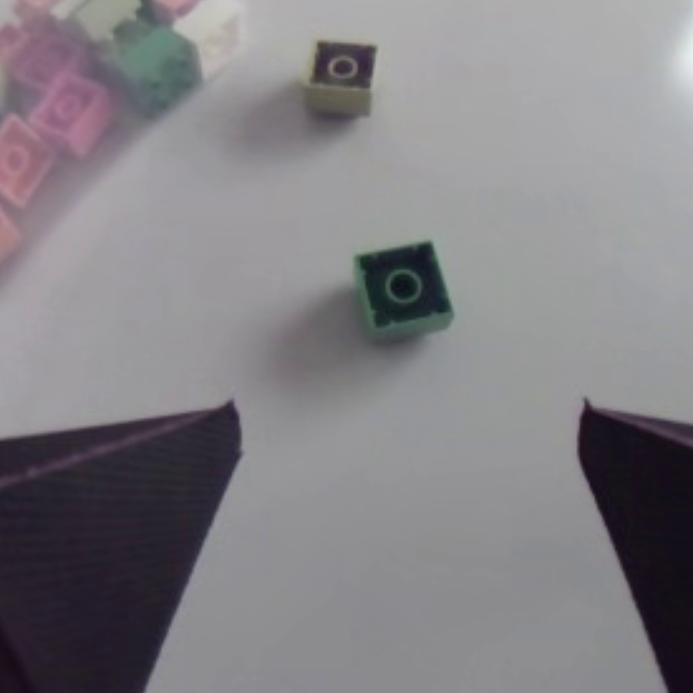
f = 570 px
Q1. What does the dark green duplo brick located at (406, 303) measure across?
a. 2 cm b. 1 cm c. 3 cm
A1. c

